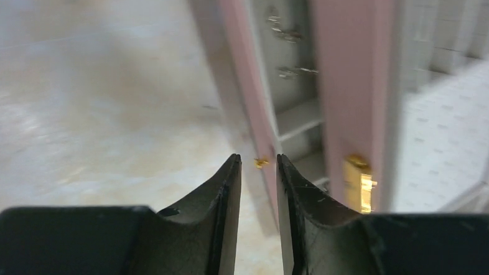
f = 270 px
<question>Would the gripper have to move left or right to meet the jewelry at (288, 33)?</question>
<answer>Right.</answer>
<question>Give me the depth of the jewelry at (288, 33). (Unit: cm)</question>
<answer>~15.2 cm.</answer>
